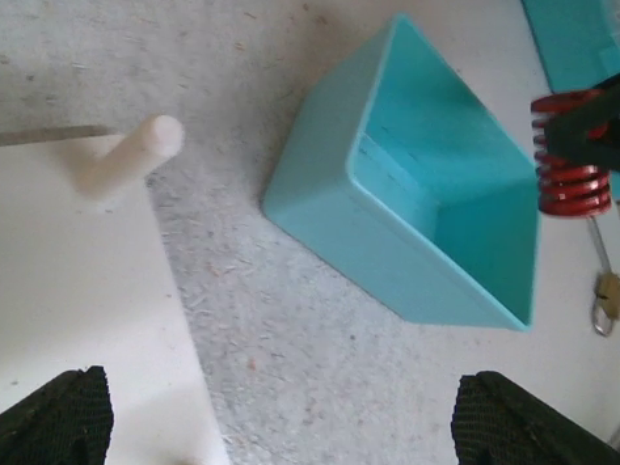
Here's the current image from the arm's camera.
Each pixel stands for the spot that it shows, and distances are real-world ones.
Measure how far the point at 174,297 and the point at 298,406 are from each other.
9.0 cm.
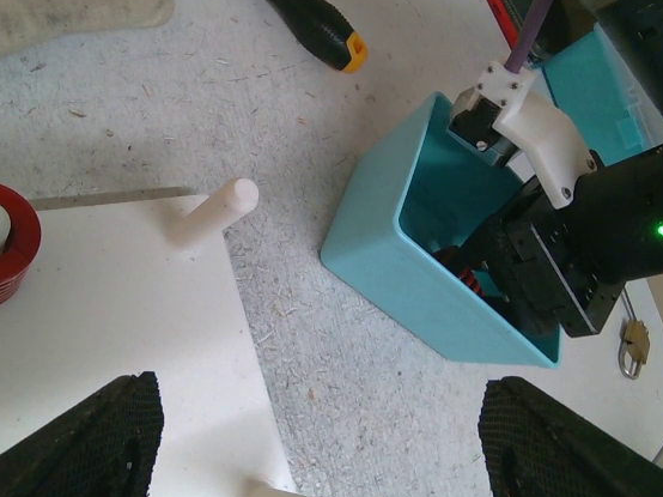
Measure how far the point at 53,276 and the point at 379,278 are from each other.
15.8 cm.
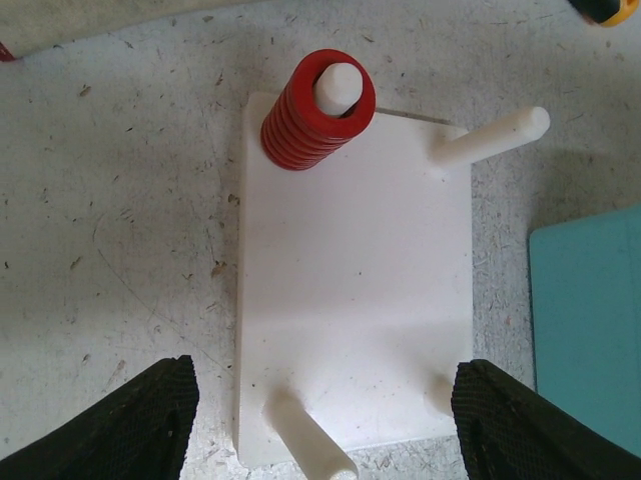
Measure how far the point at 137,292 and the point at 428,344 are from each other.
13.6 cm.
